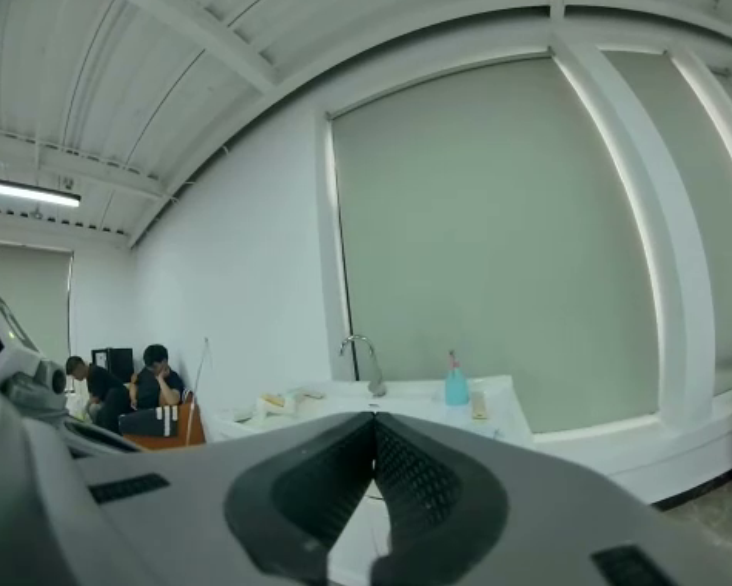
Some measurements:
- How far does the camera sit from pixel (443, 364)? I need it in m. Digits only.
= 1.041
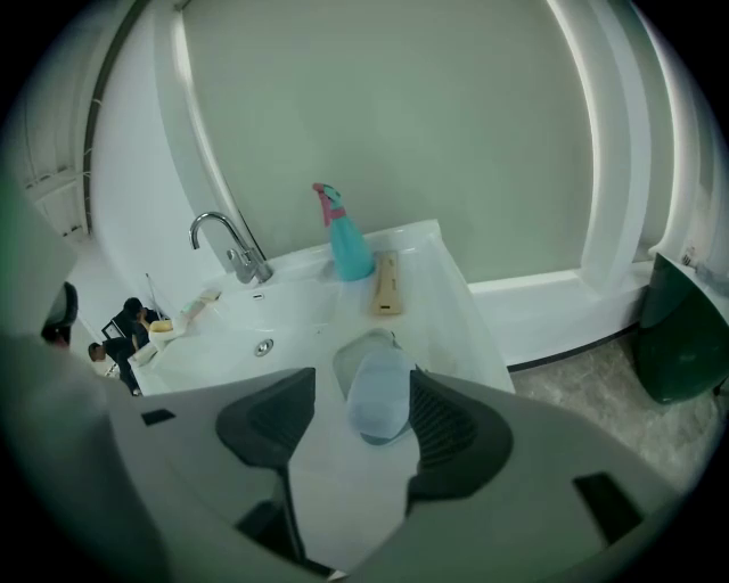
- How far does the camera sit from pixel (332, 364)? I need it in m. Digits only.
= 0.199
